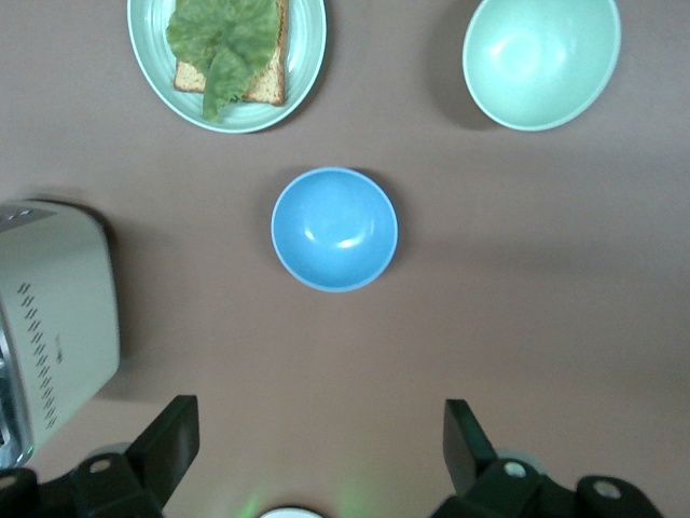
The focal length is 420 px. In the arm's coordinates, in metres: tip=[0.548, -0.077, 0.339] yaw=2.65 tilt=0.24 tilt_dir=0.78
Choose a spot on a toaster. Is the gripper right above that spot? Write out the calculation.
Toaster: pixel (54, 313)
Going straight down, the gripper lands at: (359, 227)
Error right in the image: about -0.311 m
Error up in the image: about -0.065 m
Image right, in the arm's axes = (cos(yaw), sin(yaw)) = (cos(2.65), sin(2.65)) = (-0.882, 0.472)
Image up, in the arm's axes = (-sin(yaw), cos(yaw)) = (-0.472, -0.882)
Move = error right * image right + error up * image up = -0.311 * (-0.882, 0.472) + (-0.065) * (-0.472, -0.882) = (0.305, -0.089) m
Goal = tip + move = (0.548, -0.077) + (0.305, -0.089) = (0.853, -0.166) m
Length of the move = sqrt(0.305^2 + (-0.089)^2) = 0.318 m
Lined up (within 0.02 m)? 0.318 >= 0.02, so no
